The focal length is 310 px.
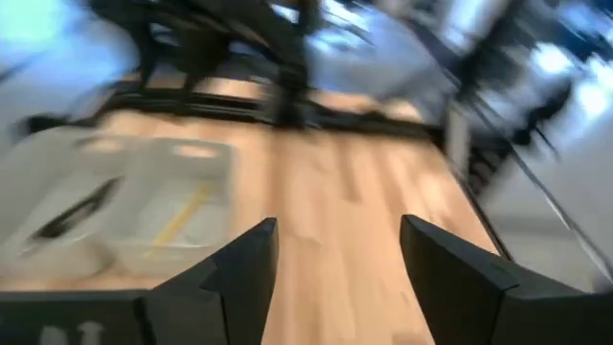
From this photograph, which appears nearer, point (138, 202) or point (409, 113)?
point (138, 202)

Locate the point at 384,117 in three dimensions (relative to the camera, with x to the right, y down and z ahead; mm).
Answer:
(185, -144, 766)

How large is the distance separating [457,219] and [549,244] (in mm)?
1731

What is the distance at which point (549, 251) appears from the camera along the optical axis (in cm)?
178.4

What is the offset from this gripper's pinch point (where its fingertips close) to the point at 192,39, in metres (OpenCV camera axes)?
(-0.106, -0.131, 0.144)

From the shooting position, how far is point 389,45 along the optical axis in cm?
387.2

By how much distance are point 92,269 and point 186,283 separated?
0.40 metres

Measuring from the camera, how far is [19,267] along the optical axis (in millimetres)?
346

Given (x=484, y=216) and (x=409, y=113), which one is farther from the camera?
(x=409, y=113)

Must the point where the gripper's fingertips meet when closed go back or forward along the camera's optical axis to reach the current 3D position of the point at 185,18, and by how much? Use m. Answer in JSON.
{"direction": "forward", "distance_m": 0.141}

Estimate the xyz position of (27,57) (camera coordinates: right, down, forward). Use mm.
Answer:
(-2117, -882, 2306)

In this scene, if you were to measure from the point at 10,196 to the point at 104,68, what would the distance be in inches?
98.20

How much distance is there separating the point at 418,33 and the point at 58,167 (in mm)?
4561

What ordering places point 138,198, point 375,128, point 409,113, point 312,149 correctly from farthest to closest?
point 409,113, point 375,128, point 312,149, point 138,198

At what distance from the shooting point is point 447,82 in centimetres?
66.9

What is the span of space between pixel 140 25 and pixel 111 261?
0.951 ft

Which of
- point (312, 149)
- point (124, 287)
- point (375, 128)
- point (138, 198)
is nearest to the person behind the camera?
point (124, 287)

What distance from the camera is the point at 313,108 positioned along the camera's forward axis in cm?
71.4

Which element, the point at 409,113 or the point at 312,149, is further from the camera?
the point at 409,113

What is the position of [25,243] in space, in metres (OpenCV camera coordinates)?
(-0.360, 0.086, 0.389)

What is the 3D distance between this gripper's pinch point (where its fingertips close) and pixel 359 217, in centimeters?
43.3

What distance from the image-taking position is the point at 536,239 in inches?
72.36

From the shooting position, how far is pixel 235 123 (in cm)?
67.2

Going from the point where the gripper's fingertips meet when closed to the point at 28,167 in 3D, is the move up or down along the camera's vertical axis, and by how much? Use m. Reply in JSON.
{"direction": "up", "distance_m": 0.030}

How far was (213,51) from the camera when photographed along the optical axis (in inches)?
10.14

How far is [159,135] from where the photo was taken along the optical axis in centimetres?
59.6

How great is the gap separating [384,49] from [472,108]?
10.826 ft
